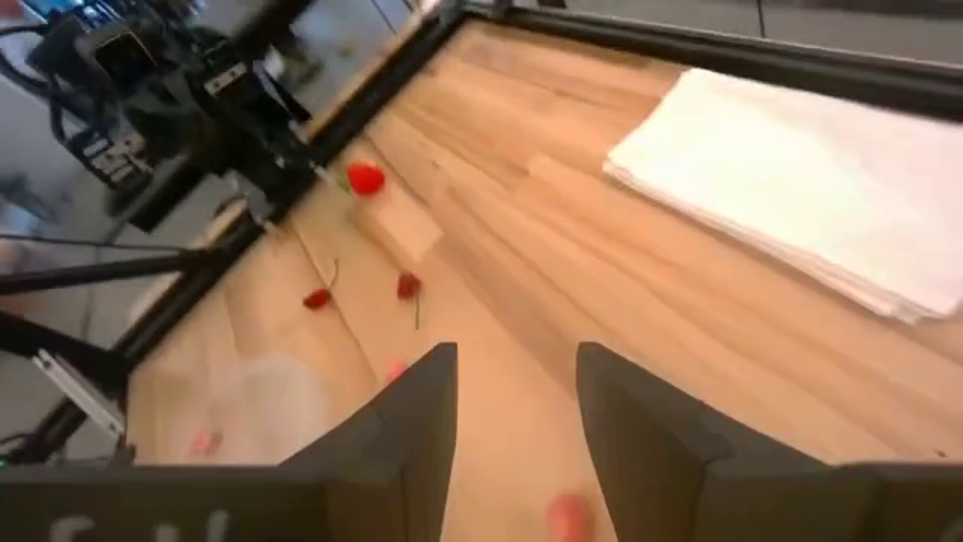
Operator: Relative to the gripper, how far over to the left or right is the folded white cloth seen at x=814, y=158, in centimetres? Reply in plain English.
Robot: I need to move sideways to line up with the folded white cloth seen at x=814, y=158, and the move is 20.2 centimetres to the right.
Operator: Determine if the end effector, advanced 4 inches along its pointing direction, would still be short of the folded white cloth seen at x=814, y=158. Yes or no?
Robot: yes
